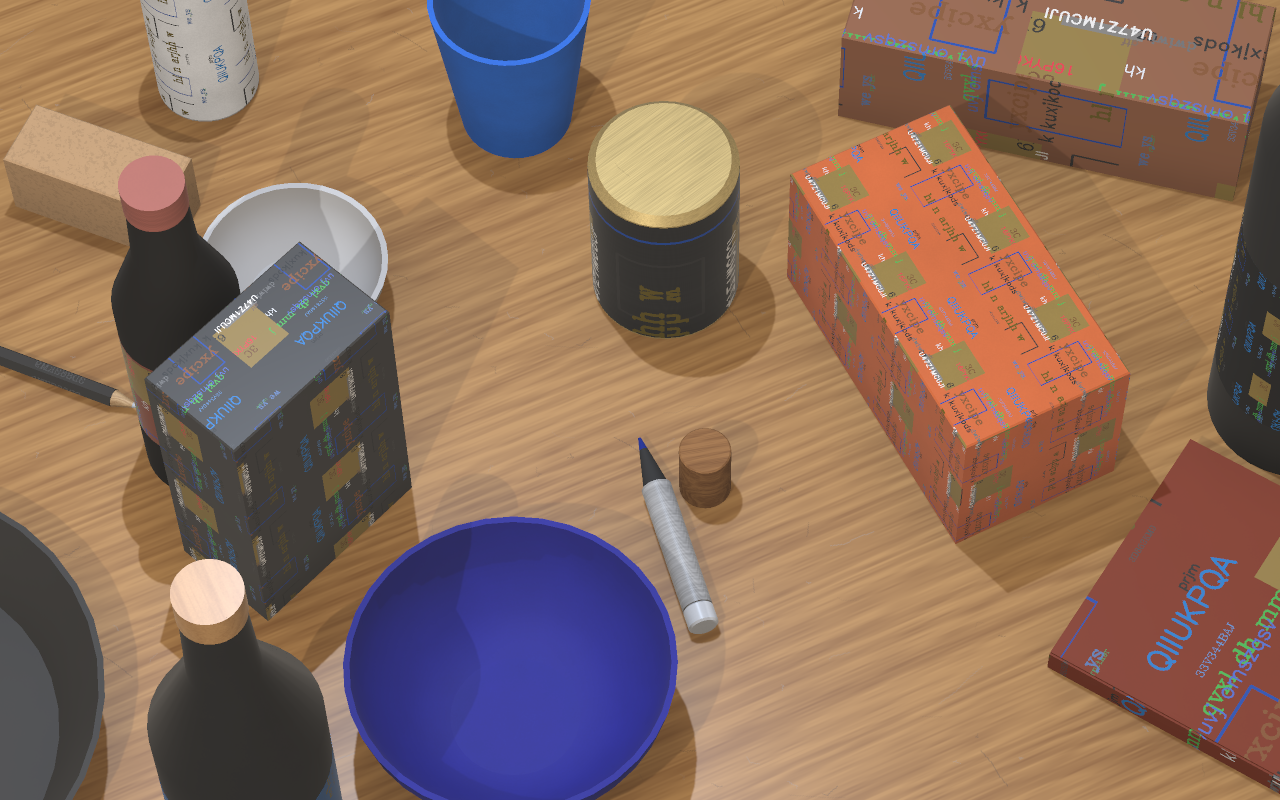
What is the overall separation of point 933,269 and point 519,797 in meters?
0.32

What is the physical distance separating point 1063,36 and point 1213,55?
76 millimetres

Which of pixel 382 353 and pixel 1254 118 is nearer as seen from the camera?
pixel 382 353

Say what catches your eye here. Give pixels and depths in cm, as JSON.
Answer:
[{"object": "cylinder", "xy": [705, 468], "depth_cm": 193.7}]

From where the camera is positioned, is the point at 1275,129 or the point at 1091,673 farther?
the point at 1091,673

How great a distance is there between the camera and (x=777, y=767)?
189.5cm

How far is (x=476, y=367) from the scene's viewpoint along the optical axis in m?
2.01

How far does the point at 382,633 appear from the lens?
1893 mm

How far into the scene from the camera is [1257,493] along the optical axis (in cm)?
195.0

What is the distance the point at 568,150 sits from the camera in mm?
2077

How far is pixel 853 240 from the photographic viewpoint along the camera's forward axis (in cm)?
193.3

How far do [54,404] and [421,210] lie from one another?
213 mm

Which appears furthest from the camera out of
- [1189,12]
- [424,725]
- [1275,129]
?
[1189,12]

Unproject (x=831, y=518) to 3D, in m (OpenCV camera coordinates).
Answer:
(0.094, 0.058, 1.963)

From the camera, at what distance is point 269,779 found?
1.68 metres

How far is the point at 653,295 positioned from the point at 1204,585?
30.4cm

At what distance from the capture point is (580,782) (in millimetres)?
1878

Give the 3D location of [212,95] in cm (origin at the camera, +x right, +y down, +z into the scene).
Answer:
(-22.0, -15.7, 206.5)
